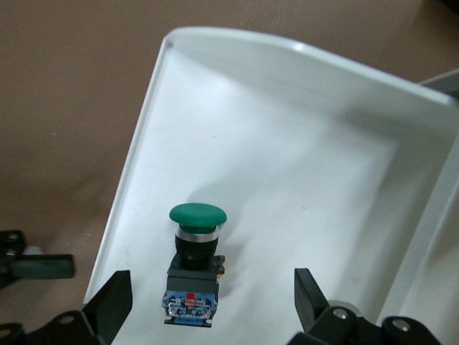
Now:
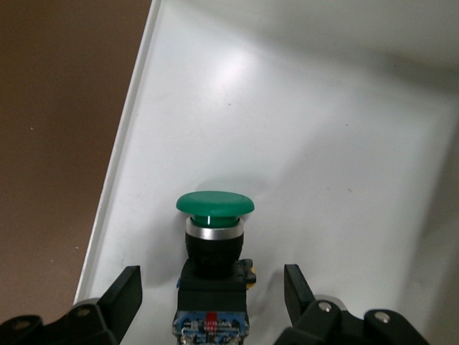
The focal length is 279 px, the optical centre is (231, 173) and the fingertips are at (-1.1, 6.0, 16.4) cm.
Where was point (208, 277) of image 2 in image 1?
[189, 268]
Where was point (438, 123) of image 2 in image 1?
[377, 159]
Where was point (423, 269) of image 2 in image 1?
[355, 270]
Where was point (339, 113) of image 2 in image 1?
[300, 149]
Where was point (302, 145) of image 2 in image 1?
[269, 171]
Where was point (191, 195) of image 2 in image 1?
[180, 208]
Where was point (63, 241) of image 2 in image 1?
[79, 229]
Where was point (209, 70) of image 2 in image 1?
[200, 108]
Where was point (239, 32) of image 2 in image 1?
[225, 80]
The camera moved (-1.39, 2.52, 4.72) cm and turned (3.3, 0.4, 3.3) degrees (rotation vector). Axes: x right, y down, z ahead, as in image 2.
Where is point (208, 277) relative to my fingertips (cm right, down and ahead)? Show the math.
Match in image 1: (189, 268)
Lens distortion: small
With the camera's turn undone = (189, 268) rotated by (-3.3, -0.4, -3.3) degrees = (192, 289)
Shift in x = 192 - 208 = -16 px
Pixels from centre = 192 - 231 = -39 px
Depth = (focal length · move right - pixels from centre · move ahead) / shift = (279 · (-1.39) - (-39) · 4.72) / (-16) = (-387.81 - (-184.08)) / (-16) = -203.73 / (-16) = 12.7 cm
Right of the camera = (x - centre x) · depth / focal length = (208 - 231) · 12.7 / 279 = -1.0 cm
Down from the camera = (y - centre y) · depth / focal length = (277 - 173) · 12.7 / 279 = 4.7 cm
Offset = (right, down, depth) - fingertips = (-1.0, 4.7, 12.7) - (-1.1, 6.0, 16.4) = (0.1, -1.3, -3.7) cm
If I closed now, would that point be between the fingertips? maybe
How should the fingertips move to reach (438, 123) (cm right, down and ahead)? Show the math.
Match in image 1: (377, 159)
Lens distortion: small
With the camera's turn undone = (377, 159) rotated by (-3.3, -0.4, -3.3) degrees = (374, 167)
Shift in x = 374 - 438 = -64 px
Pixels from centre = 374 - 231 = 143 px
Depth = (focal length · move right - pixels from centre · move ahead) / shift = (279 · (-1.39) - 143 · 4.72) / (-64) = (-387.81 - 674.96) / (-64) = -1062.77 / (-64) = 16.6 cm
Right of the camera ≈ 12.5 cm
Down from the camera ≈ -3.0 cm
Offset = (right, down, depth) - fingertips = (12.5, -3.0, 16.6) - (-1.1, 6.0, 16.4) = (13.6, -9.0, 0.2) cm
If I closed now, would that point be between the fingertips? no
